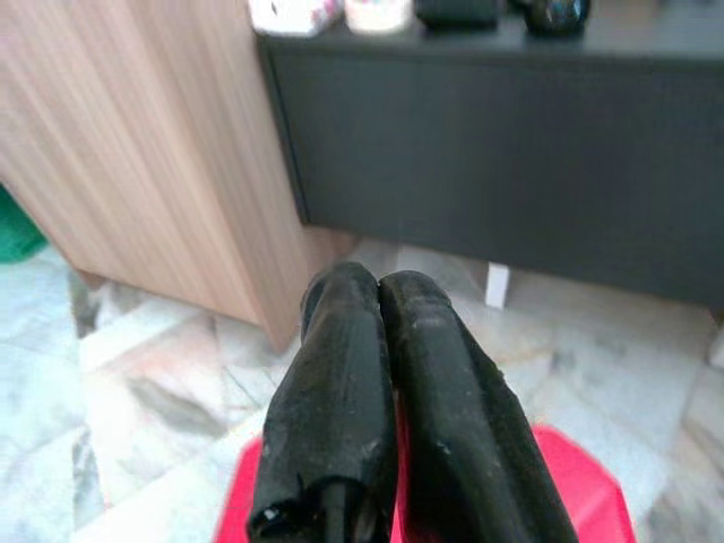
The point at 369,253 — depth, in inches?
About 43.9 inches.

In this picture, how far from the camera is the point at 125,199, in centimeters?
About 76.1 centimeters.

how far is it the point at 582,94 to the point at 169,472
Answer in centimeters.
About 84.2 centimeters.

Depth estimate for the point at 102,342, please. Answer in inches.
About 39.5 inches.

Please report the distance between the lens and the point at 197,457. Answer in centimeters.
About 79.2 centimeters.

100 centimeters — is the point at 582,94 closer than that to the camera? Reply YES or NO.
YES.

